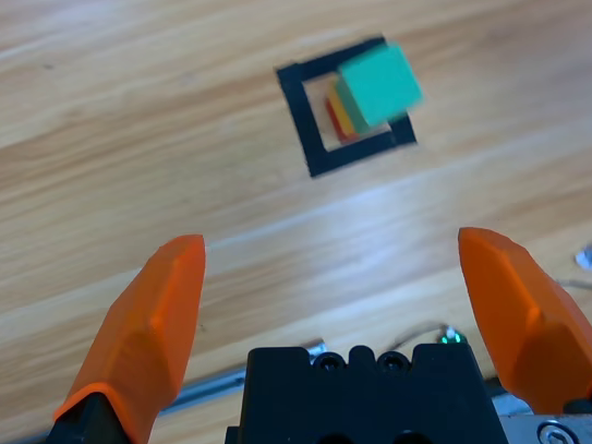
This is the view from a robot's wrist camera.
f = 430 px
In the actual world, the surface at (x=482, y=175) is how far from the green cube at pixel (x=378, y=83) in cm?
Around 15.9 cm.
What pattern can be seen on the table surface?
The table has a streaky wood grain pattern.
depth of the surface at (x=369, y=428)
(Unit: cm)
Around 6.6 cm.
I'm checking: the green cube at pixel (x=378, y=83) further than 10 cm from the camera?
Yes.
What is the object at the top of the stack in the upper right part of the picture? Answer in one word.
Cube
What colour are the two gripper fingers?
Bright orange
